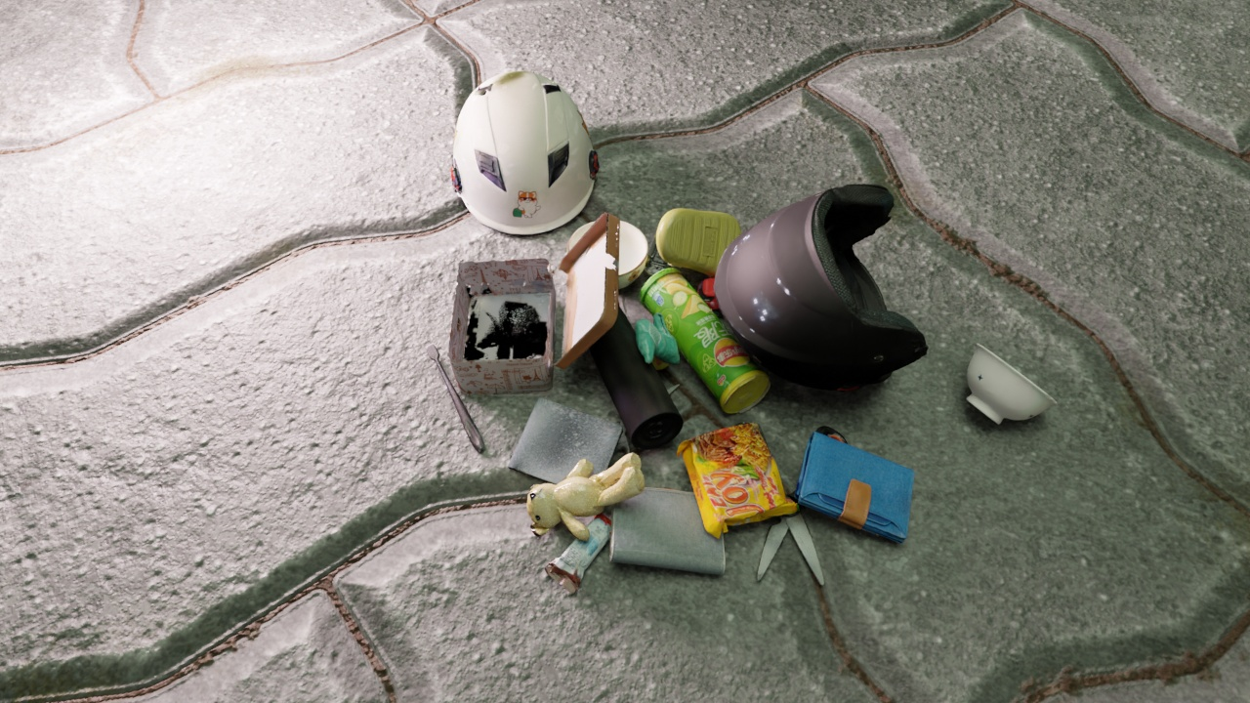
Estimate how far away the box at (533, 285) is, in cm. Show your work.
Edge pixels: (616, 217), (463, 392)
Real size ≈ 30.2 cm
Size in pixels = √((616 − 463)² + (392 − 217)²) = 232 px
Focal length ≈ 900 px
Distance from the camera = focal length × real size / size in pixels = 900 × 30.2 / 232 = 117.2 cm
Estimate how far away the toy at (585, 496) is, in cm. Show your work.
Edge pixels: (531, 527), (641, 468)
Real size ≈ 14.2 cm
Size in pixels = √((641 − 531)² + (527 − 468)²) = 125 px
Distance from the camera = focal length × real size / size in pixels = 900 × 14.2 / 125 = 102.2 cm
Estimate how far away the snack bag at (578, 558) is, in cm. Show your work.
Edge pixels: (610, 515), (554, 579)
Real size ≈ 9.7 cm
Size in pixels = √((610 − 554)² + (579 − 515)²) = 85 px
Distance from the camera = focal length × real size / size in pixels = 900 × 9.7 / 85 = 102.7 cm
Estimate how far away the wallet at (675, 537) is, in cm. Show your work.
Edge pixels: (610, 542), (724, 542)
Real size ≈ 13.1 cm
Size in pixels = 724 − 610 = 114 px
Distance from the camera = focal length × real size / size in pixels = 900 × 13.1 / 114 = 103.4 cm
